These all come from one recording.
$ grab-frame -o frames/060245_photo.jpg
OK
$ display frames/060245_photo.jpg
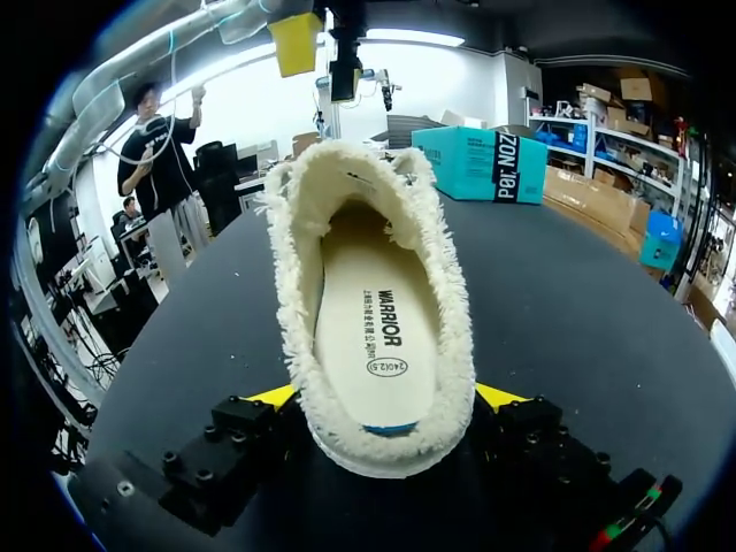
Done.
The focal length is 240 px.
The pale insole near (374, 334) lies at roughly 4.1 inches from the camera.
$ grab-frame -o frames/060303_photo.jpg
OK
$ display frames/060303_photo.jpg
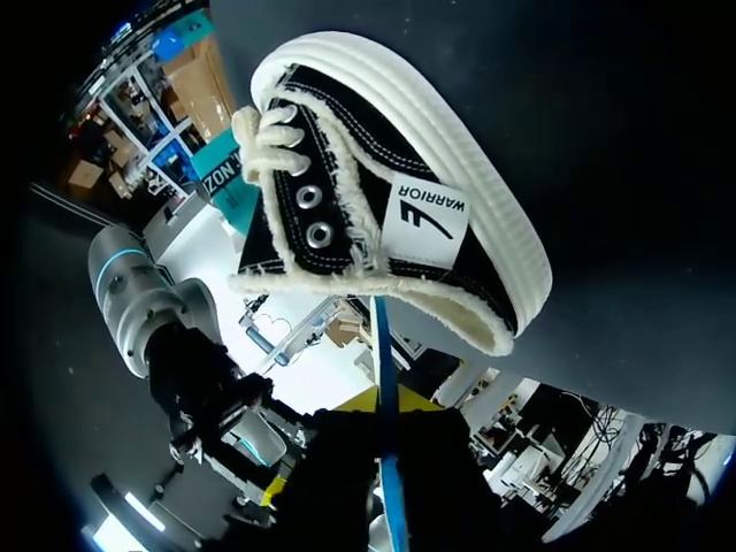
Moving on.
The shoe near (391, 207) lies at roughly 3.6 inches from the camera.
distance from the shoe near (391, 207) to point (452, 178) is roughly 1.2 inches
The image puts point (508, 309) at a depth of 4.3 inches.
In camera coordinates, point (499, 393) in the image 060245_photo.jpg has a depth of 3.3 inches.
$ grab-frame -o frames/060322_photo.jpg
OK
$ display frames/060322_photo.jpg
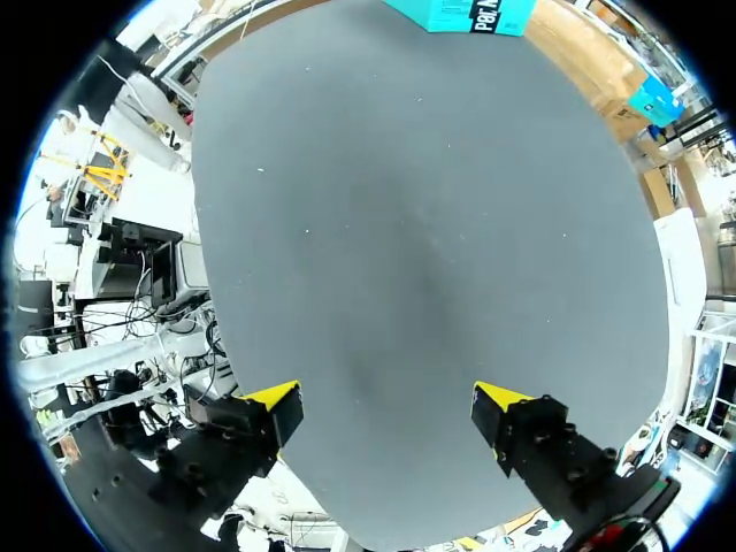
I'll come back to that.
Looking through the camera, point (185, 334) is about 31.7 inches away.
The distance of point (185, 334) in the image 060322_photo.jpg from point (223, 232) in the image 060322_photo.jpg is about 36.2 inches.
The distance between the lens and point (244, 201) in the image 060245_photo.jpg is 47.2 inches.
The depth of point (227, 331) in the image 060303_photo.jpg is 101.6 inches.
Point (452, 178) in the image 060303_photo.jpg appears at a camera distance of 3.6 inches.
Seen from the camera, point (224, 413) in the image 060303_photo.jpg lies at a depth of 5.8 inches.
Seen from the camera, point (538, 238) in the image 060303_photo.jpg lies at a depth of 4.2 inches.
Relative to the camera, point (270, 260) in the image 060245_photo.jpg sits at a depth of 9.9 inches.
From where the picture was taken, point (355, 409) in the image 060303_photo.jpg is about 3.2 inches away.
